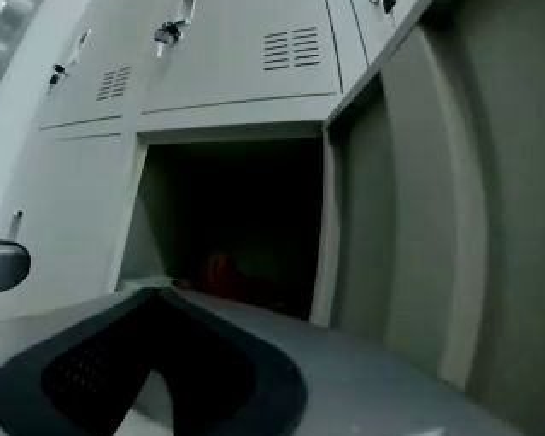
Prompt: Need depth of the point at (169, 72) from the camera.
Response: about 312 millimeters

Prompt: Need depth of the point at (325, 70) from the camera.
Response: about 277 millimeters

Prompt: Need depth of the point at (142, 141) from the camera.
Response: about 315 millimeters

